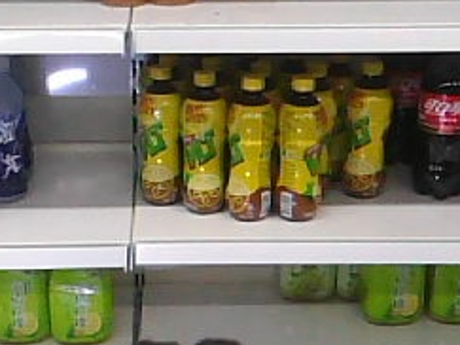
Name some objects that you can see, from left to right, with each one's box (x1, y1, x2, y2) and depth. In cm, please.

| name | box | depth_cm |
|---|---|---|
| green package | [49, 269, 114, 345] | 145.6 |
| green can | [362, 265, 426, 326] | 131.9 |

